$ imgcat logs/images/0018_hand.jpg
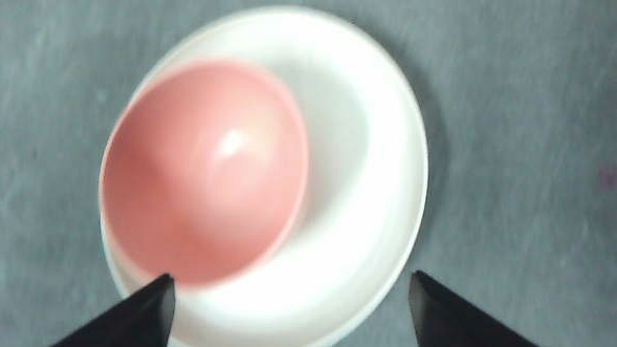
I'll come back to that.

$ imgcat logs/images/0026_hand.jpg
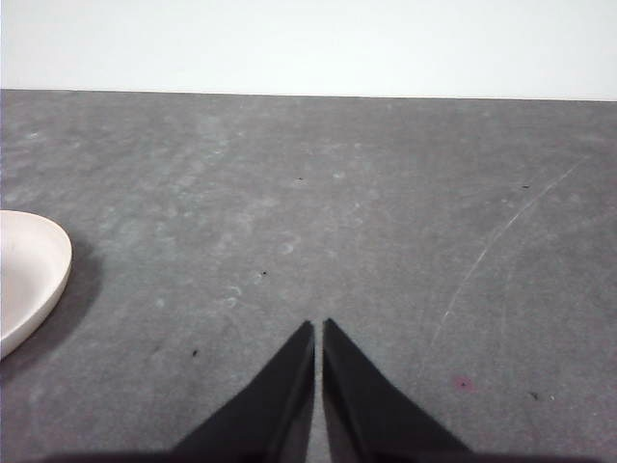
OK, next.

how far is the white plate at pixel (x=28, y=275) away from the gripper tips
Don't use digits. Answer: Thirty-three centimetres.
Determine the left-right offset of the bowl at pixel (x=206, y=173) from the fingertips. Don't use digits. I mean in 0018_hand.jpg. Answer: Left five centimetres.
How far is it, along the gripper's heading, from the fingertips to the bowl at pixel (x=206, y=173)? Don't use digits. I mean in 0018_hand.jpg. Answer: Eighteen centimetres.
